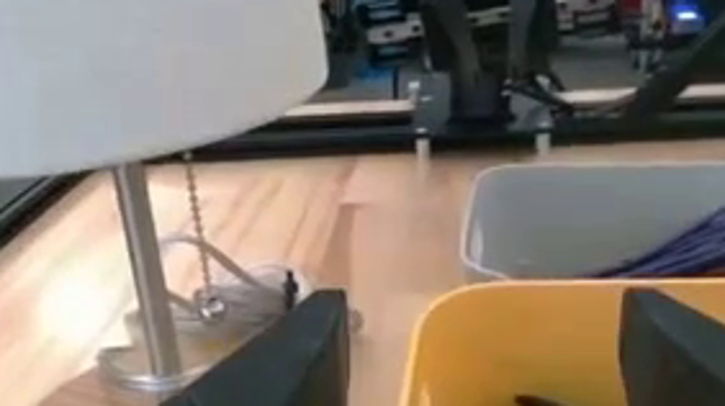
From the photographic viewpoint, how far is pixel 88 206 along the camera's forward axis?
720 millimetres

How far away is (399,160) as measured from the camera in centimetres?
75.9

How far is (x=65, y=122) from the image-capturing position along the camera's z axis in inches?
9.51

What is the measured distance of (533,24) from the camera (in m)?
0.539

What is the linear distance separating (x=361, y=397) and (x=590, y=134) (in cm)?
42.3

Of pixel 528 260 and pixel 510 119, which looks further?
pixel 510 119

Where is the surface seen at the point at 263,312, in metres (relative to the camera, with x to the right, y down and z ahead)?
(-0.049, 0.054, 0.422)

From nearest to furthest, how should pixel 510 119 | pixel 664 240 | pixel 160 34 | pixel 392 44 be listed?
pixel 160 34 < pixel 664 240 < pixel 392 44 < pixel 510 119

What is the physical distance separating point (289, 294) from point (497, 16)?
0.828ft

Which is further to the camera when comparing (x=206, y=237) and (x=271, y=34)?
(x=206, y=237)

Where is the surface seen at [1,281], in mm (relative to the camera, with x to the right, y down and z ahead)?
(-250, 54, 594)

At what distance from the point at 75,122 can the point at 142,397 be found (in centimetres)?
17.9

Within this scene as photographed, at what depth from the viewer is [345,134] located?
2.595 feet

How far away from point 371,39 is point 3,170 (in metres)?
0.378

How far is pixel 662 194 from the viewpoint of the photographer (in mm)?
461

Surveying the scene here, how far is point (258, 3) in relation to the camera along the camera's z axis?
10.31 inches

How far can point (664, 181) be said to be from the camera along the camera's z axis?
0.459 m

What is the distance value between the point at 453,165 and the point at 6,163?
0.528 meters

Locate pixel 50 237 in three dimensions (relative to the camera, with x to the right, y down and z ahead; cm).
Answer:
(-24.2, 2.7, 66.4)

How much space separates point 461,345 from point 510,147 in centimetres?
44.2

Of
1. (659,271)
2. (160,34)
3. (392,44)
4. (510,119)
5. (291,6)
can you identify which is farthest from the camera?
(510,119)

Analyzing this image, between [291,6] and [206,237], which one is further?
[206,237]

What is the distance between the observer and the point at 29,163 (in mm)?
244
